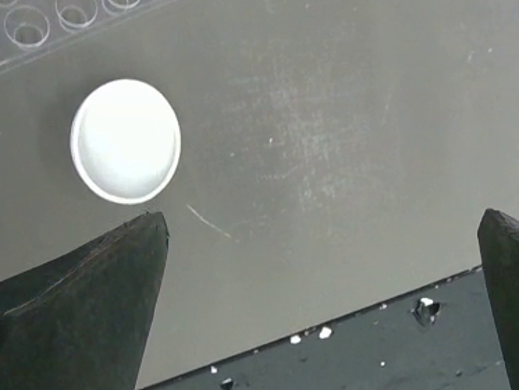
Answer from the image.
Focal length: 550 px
1. Tell me whether the jaws would still fall short of the white round cup once pushed 170mm along their axis. (Y/N)
N.
2. How far left or right should I steer the arm to line up with the white round cup? Use millimeters.
83 to the left
